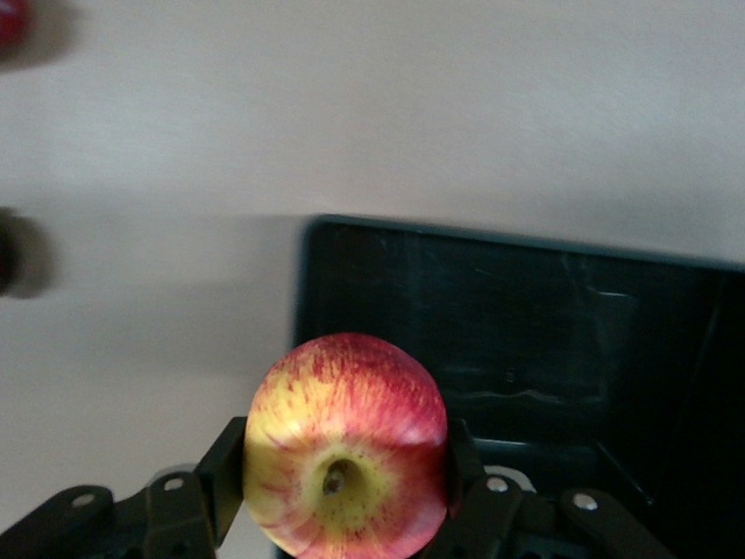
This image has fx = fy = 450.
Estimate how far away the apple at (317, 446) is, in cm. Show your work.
True size ≈ 6.2 cm
Endpoints: (245, 446), (446, 446)
Size in pixels = 446 - 245 = 201 px
Distance = focal length · true size / size in pixels = 450 · 6.2 / 201 = 13.9 cm
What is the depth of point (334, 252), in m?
0.324
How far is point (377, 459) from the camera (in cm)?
13.2
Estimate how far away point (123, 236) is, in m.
0.320
